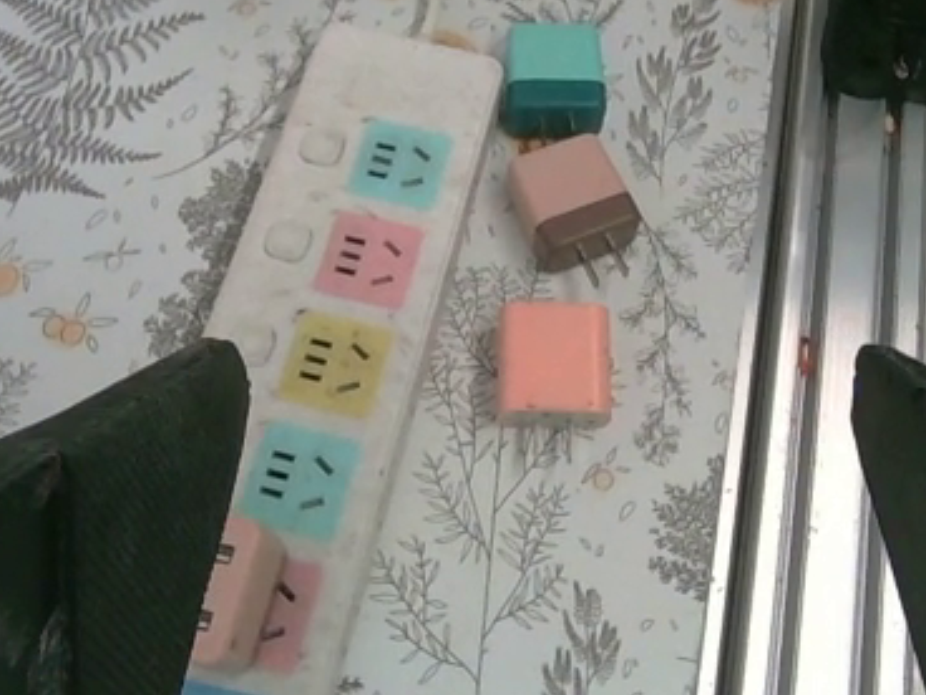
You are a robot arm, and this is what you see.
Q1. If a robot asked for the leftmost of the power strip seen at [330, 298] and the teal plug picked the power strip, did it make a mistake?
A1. no

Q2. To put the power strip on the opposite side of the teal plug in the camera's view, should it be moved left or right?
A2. right

